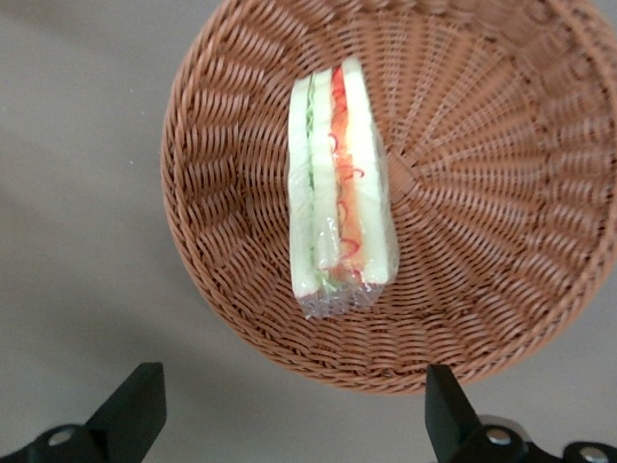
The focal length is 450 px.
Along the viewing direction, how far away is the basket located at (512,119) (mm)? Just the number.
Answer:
287
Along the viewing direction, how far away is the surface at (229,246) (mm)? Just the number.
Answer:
319
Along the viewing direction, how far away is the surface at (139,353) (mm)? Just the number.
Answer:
390
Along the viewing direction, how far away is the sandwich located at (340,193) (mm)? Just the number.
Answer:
229
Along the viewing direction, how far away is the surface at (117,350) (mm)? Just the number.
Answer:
392
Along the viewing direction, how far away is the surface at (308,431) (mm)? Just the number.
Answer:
391
